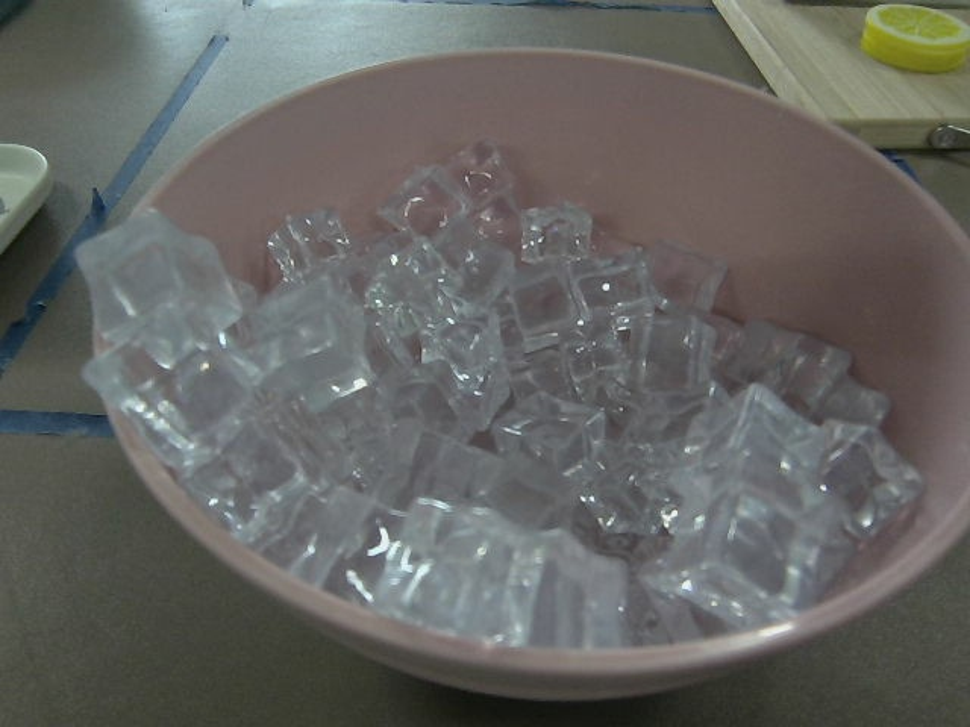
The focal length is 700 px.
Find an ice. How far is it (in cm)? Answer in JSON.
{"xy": [556, 230], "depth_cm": 23.5}
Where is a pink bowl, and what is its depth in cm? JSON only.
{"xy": [843, 253], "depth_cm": 20.3}
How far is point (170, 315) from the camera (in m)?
0.138
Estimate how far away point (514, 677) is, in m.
0.108
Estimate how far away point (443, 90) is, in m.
0.232
